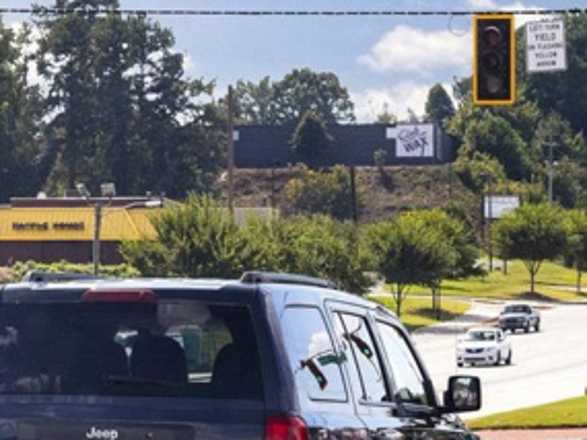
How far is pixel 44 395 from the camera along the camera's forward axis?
859 cm

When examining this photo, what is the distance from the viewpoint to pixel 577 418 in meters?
35.4

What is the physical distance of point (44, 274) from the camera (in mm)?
9100

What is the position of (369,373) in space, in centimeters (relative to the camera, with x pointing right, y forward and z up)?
(39, 970, -79)

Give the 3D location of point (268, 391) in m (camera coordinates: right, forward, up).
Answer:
(-0.11, 8.33, -0.76)

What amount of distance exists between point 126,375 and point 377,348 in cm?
186

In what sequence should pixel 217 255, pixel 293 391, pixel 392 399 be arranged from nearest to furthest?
pixel 293 391, pixel 392 399, pixel 217 255

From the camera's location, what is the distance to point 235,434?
826 cm

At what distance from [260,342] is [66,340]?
0.94 m

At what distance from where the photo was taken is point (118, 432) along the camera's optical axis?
838 centimetres

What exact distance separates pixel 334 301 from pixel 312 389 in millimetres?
980

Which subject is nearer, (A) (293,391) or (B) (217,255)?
(A) (293,391)

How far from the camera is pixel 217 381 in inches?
332

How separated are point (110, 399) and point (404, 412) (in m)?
2.09

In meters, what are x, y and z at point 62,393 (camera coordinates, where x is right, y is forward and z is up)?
(-1.05, 8.58, -0.80)

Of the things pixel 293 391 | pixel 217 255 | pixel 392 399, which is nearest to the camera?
pixel 293 391

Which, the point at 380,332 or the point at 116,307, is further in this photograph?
the point at 380,332

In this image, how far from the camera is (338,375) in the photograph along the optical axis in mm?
9133

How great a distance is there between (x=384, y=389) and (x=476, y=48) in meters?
19.8

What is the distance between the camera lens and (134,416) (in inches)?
331

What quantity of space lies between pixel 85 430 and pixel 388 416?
1887 millimetres

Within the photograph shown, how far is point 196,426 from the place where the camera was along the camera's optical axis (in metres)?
8.31
